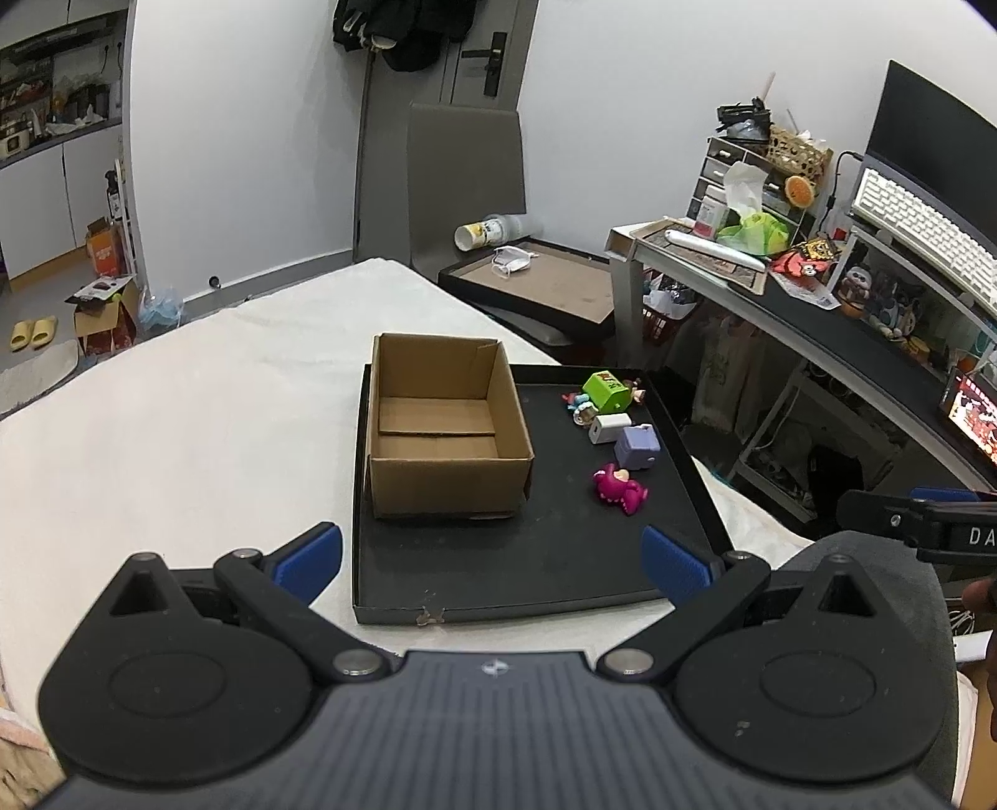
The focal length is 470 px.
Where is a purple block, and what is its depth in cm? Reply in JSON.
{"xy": [639, 448], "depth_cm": 52.5}
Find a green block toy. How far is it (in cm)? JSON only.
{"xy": [607, 392], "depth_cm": 58.4}
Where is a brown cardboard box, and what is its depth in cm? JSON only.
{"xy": [448, 440], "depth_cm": 53.1}
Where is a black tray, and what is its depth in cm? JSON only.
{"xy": [569, 552], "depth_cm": 45.6}
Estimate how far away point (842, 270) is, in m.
0.539
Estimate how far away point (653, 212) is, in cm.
95.3
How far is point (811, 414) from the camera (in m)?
0.833
